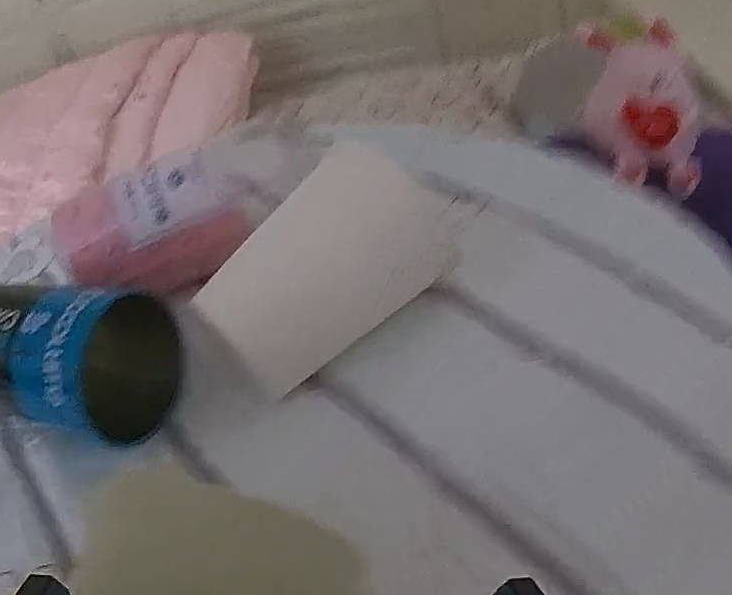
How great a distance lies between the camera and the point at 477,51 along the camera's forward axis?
1844 mm

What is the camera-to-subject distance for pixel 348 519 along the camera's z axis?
0.198 metres

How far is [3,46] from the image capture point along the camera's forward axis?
1729 millimetres

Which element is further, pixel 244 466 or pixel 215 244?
pixel 215 244

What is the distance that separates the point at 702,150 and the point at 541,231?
389 mm

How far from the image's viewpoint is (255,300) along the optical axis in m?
0.220

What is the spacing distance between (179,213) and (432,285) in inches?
4.67

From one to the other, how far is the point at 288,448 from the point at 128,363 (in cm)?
8.1

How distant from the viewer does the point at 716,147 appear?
55.2cm

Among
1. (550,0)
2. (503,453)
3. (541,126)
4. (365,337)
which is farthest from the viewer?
(550,0)

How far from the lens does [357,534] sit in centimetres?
19.3

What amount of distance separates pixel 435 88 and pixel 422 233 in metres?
1.251

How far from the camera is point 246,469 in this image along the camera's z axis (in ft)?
0.725

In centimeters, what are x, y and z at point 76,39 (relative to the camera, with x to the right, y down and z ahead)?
(-89.7, -90.1, 175.4)

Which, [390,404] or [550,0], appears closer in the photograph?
[390,404]

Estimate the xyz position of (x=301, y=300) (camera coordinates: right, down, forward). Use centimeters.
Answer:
(-2.3, 0.1, 22.4)

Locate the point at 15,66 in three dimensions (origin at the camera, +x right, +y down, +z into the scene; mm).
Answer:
(-1149, -866, 1785)

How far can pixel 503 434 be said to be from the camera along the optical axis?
0.695 feet

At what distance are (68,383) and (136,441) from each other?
0.152 ft

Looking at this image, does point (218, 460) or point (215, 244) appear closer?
point (218, 460)

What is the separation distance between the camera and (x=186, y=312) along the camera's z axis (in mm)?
294

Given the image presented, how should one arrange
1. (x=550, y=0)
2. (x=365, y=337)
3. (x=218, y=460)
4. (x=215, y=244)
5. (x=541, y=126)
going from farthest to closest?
(x=550, y=0) → (x=541, y=126) → (x=215, y=244) → (x=365, y=337) → (x=218, y=460)

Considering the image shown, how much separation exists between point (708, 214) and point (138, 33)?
1781 mm
